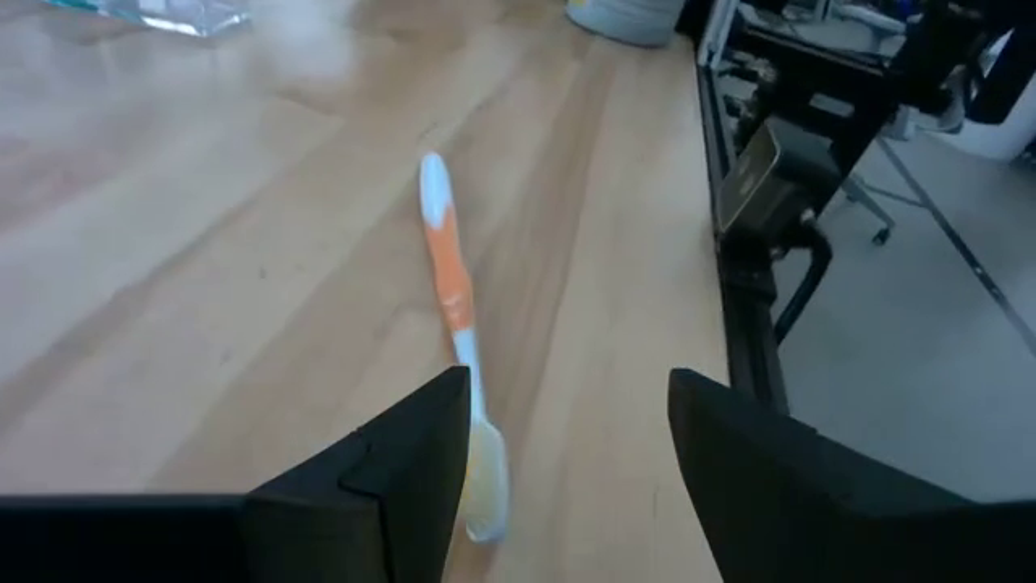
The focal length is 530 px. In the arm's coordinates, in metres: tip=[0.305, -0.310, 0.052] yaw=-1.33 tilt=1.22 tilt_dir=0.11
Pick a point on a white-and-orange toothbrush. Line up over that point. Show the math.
White-and-orange toothbrush: pixel (483, 499)
Going straight down, the gripper lands at: (513, 475)
Offset right in the image ~ -0.007 m
Offset up in the image ~ -0.008 m
Image right, in the arm's axes = (cos(yaw), sin(yaw)) = (cos(-1.33), sin(-1.33)) = (0.238, -0.971)
Image up, in the arm's axes = (-sin(yaw), cos(yaw)) = (0.971, 0.238)
Move = offset right * image right + offset up * image up = -0.007 * (0.238, -0.971) + (-0.008) * (0.971, 0.238) = (-0.009, 0.005) m
Goal = tip + move = (0.305, -0.310) + (-0.009, 0.005) = (0.296, -0.305) m
Length of the move = sqrt((-0.009)**2 + 0.005**2) = 0.010 m
Lined up before moving (within 0.02 m)? 0.010 < 0.02, so yes
